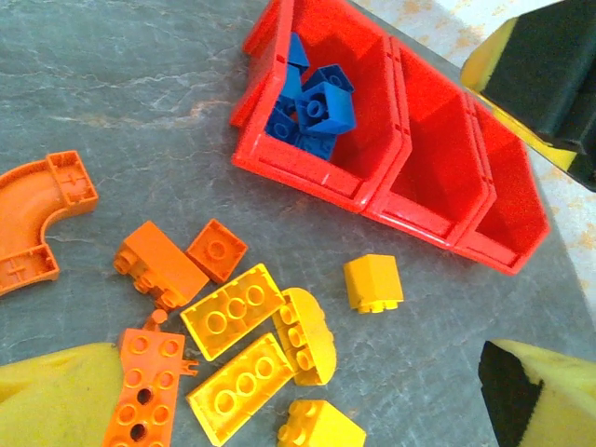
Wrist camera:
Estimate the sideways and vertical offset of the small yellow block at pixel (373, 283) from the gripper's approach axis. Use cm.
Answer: 5.9 centimeters to the right, then 9.4 centimeters down
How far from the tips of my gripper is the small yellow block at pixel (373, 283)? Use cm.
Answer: 20.3 centimeters
